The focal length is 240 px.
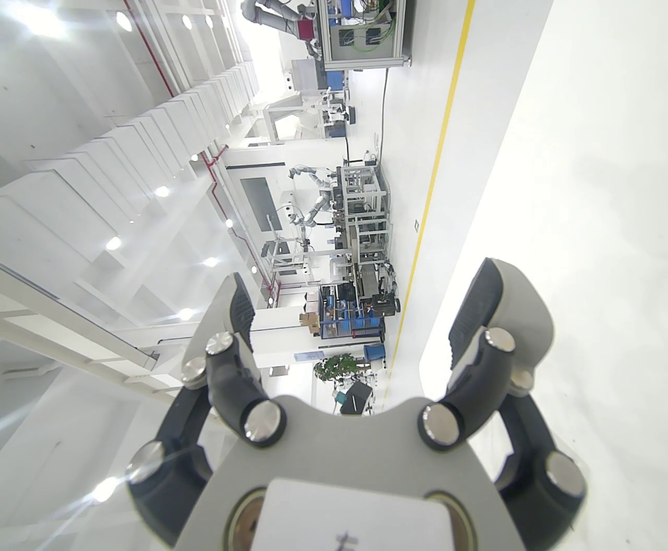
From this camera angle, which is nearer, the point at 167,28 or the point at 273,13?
the point at 273,13

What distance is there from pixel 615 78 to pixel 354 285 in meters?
4.653

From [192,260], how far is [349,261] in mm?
4004

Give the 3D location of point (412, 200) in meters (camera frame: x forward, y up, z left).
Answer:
(2.916, 0.717, -0.727)

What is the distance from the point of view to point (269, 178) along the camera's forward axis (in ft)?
21.636

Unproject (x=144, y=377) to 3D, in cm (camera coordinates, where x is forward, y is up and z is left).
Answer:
(516.7, -266.4, 466.6)

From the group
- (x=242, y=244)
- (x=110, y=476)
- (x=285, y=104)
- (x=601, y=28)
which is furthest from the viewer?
(x=242, y=244)

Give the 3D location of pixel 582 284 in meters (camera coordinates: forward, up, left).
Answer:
(0.224, -0.026, -0.220)

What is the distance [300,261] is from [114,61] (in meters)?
4.776

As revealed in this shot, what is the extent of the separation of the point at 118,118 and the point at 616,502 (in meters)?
6.601

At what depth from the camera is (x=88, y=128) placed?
12.427 ft

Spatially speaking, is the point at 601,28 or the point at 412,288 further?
the point at 412,288

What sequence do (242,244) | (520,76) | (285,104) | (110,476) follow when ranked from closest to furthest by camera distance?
(520,76) < (110,476) < (285,104) < (242,244)

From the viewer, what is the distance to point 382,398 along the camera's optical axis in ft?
20.576

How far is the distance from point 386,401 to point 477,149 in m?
6.231

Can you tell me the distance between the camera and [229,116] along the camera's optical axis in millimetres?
5520

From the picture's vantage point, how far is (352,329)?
224.04 inches

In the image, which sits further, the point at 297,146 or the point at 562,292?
the point at 297,146

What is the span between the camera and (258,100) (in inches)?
257.74

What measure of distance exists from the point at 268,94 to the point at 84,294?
20.207 feet

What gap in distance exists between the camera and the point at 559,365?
0.256 meters

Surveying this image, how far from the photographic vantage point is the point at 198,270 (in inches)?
235.38

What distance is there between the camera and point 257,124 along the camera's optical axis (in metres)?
6.792
